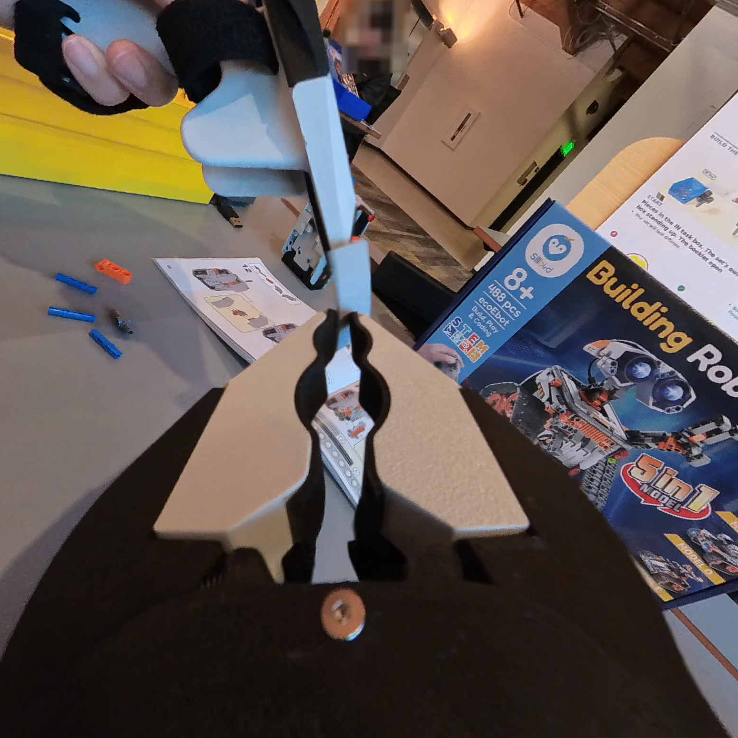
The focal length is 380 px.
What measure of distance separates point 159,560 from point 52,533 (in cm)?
15.0

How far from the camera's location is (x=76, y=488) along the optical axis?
178 millimetres

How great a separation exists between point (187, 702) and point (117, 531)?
3.1 centimetres

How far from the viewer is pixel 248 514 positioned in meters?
0.067

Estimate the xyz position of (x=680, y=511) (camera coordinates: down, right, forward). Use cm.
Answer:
(11.4, 25.3, 33.6)

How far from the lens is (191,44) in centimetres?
11.9

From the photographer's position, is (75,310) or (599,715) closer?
(599,715)

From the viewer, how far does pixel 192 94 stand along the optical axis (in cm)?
13.3

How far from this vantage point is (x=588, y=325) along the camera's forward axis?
1.116ft

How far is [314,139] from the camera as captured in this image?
13.3 centimetres

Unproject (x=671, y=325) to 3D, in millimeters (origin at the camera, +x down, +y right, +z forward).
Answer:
(-36, 234, 310)

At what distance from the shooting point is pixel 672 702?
50 millimetres

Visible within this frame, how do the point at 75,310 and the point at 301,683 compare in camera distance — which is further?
the point at 75,310

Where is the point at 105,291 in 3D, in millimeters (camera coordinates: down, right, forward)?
(-56, -189, 261)

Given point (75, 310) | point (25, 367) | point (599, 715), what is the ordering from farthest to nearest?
point (75, 310), point (25, 367), point (599, 715)

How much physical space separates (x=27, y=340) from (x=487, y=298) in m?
0.360

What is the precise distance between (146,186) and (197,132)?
0.290 m

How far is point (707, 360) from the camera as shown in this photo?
0.997 ft

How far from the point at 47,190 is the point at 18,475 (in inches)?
10.00

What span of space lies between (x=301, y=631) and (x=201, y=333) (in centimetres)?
27.9

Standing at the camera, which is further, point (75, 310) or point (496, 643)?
point (75, 310)

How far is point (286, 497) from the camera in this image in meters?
0.070

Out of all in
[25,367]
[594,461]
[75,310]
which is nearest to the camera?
[25,367]
